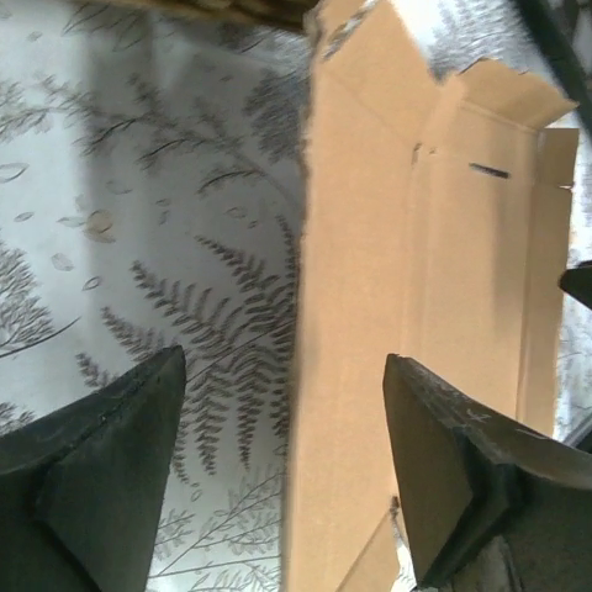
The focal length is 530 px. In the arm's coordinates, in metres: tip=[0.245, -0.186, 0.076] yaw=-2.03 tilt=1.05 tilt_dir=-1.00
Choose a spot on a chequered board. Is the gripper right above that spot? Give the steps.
Chequered board: pixel (583, 58)
Going straight down, the gripper lands at: (166, 345)
Gap right in the image ≈ 0.342 m
Gap up in the image ≈ 0.196 m
Image right, in the arm's axes = (cos(yaw), sin(yaw)) = (cos(-2.03), sin(-2.03)) = (-0.443, -0.896)
Image up, in the arm's axes = (-sin(yaw), cos(yaw)) = (0.896, -0.443)
Move = gap right × image right + gap up × image up = 0.342 × (-0.443, -0.896) + 0.196 × (0.896, -0.443) = (0.024, -0.393) m
Goal = tip + move = (0.245, -0.186) + (0.024, -0.393) = (0.269, -0.579) m
Distance to move = √(0.024² + (-0.393)²) = 0.394 m
Lined up (within 0.02 m)? 0.394 ≥ 0.02, so no
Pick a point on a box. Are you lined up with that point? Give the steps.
Box: pixel (438, 165)
Going straight down, the gripper lands at: (166, 345)
Gap right in the image ≈ 0.163 m
Gap up in the image ≈ 0.090 m
Image right, in the arm's axes = (cos(yaw), sin(yaw)) = (cos(-2.03), sin(-2.03)) = (-0.443, -0.896)
Image up, in the arm's axes = (-sin(yaw), cos(yaw)) = (0.896, -0.443)
Move = gap right × image right + gap up × image up = 0.163 × (-0.443, -0.896) + 0.090 × (0.896, -0.443) = (0.008, -0.186) m
Goal = tip + move = (0.245, -0.186) + (0.008, -0.186) = (0.253, -0.372) m
Distance to move = √(0.008² + (-0.186)²) = 0.186 m
Lined up (within 0.02 m)? 0.186 ≥ 0.02, so no
